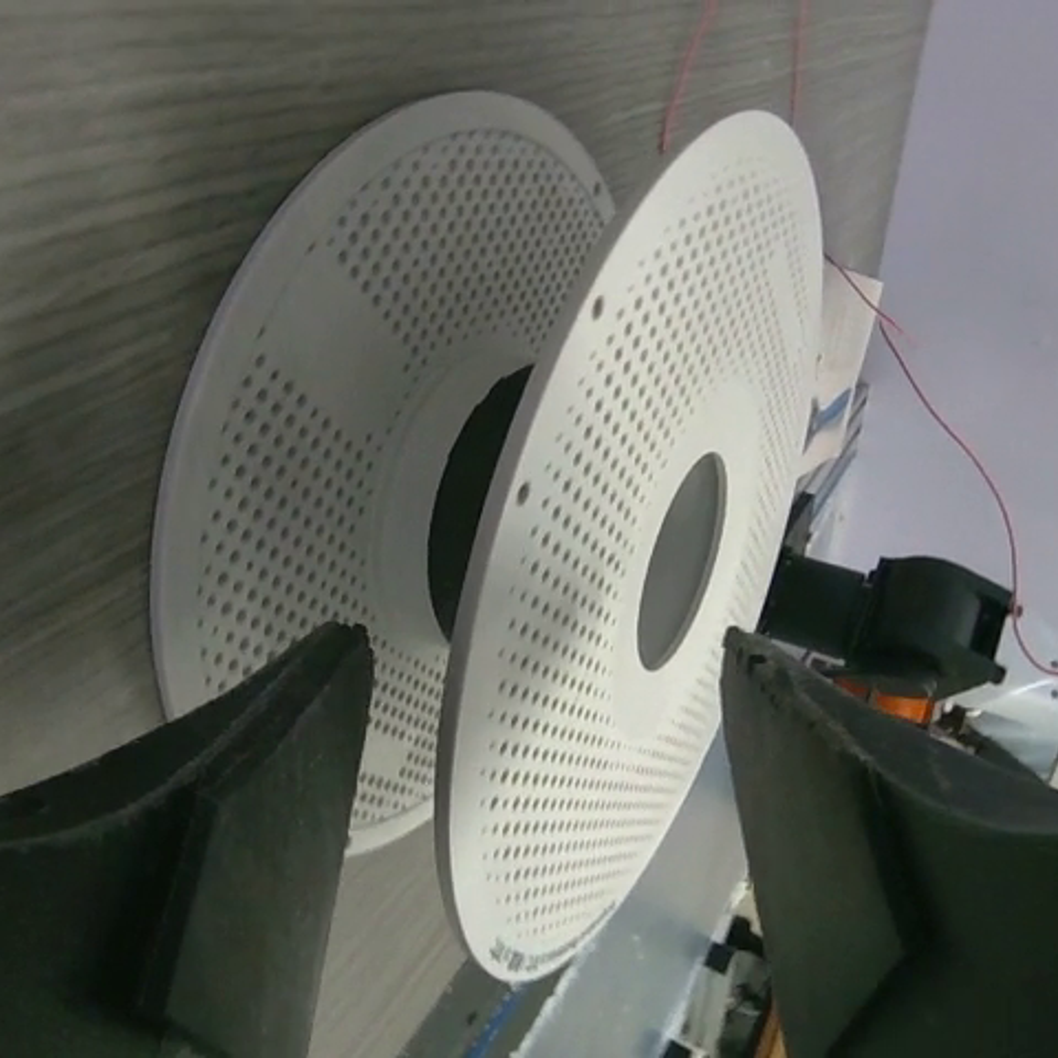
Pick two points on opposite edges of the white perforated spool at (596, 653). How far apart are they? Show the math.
Real size ≈ 17.0 cm
Endpoints: (503, 978), (750, 115)
Size in the image = sqrt((750 - 503)^2 + (978 - 115)^2) = 898 px
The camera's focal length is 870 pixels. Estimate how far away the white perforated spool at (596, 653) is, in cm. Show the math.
Distance from the camera = focal length * real size / size in the image = 870 * 17.0 / 898 = 16.5 cm
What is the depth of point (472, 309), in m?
0.215
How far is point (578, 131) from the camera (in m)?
0.235
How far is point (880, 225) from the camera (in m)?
0.670
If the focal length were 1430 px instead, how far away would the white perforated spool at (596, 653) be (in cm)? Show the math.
Distance from the camera = focal length * real size / size in the image = 1430 * 17.0 / 898 = 27.1 cm
